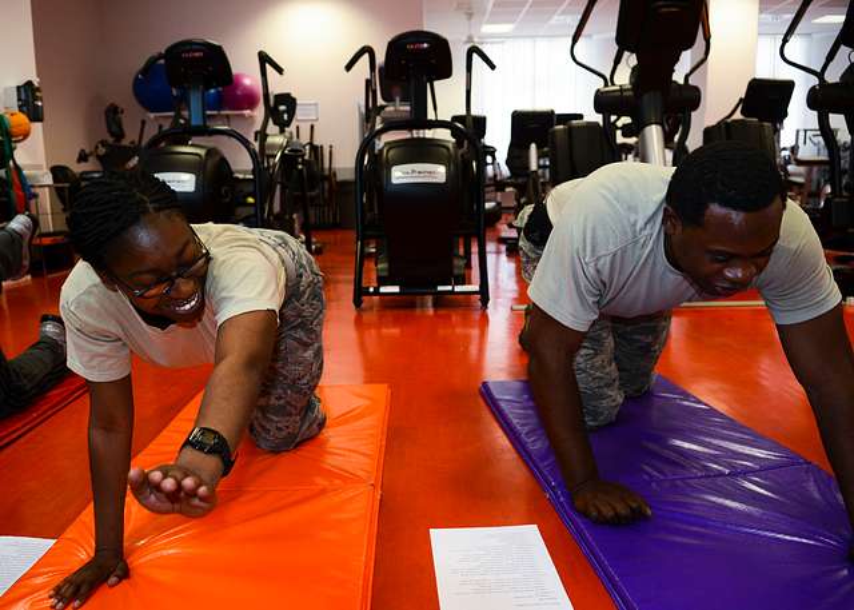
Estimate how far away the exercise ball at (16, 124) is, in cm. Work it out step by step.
Edges: (11, 110), (21, 142)
Physical size: about 25.4 cm
Apparent size = sqrt((21 - 11)^2 + (142 - 110)^2) = 34 px
Focal length: about 670 px
Depth = focal length * physical size / apparent size = 670 * 25.4 / 34 = 500.5 cm
